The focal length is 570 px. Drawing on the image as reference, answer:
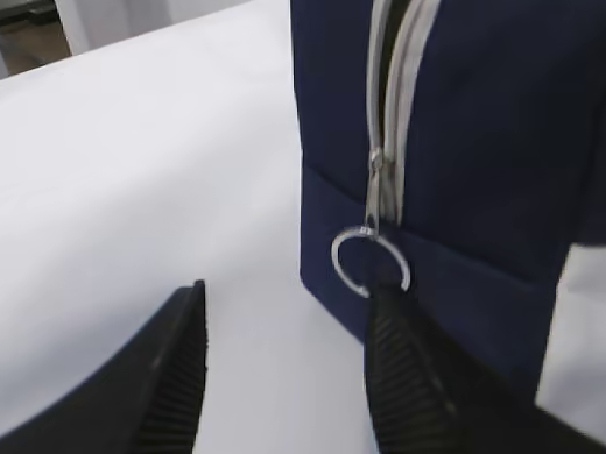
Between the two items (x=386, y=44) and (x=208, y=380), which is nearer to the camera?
(x=386, y=44)

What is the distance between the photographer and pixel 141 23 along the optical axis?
116.7 centimetres

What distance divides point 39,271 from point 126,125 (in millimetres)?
185

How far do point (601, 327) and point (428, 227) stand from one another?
5.83 inches

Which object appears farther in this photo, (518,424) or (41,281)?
(41,281)

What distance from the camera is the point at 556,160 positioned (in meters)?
0.145

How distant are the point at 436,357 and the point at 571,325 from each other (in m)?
0.229

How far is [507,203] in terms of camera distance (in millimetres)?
162

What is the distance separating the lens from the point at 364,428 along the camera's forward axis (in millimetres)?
251

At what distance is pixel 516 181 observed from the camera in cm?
15.6

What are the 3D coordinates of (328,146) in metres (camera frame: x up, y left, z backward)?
(0.030, -0.009, -0.208)

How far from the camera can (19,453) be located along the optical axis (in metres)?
0.065

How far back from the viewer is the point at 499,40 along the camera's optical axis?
0.449 ft

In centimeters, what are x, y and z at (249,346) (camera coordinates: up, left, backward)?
(-6.0, 2.7, -29.2)

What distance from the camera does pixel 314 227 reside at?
9.65 inches

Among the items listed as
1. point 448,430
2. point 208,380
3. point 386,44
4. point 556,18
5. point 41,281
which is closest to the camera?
point 448,430

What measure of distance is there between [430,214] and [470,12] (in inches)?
2.64

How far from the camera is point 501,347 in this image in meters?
0.195

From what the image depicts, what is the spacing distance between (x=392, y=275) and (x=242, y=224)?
0.173 metres

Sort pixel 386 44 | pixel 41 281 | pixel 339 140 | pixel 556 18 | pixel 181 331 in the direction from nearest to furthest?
pixel 181 331, pixel 556 18, pixel 386 44, pixel 339 140, pixel 41 281

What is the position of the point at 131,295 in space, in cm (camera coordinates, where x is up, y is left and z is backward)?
(-3.9, 9.9, -33.0)

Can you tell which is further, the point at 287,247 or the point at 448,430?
the point at 287,247
